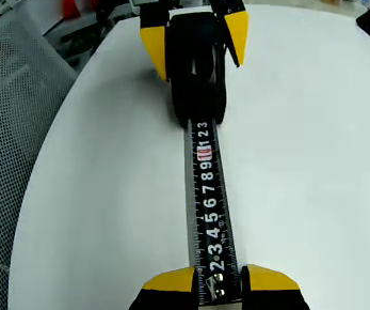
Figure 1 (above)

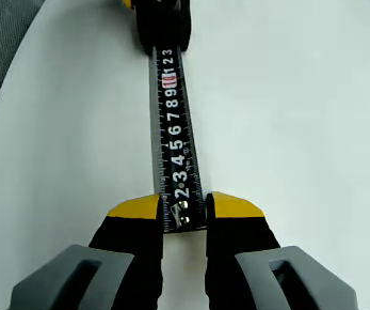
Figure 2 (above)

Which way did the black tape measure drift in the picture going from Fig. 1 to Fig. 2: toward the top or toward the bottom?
toward the top
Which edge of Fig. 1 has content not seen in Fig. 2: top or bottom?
top
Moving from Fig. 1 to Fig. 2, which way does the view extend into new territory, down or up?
down
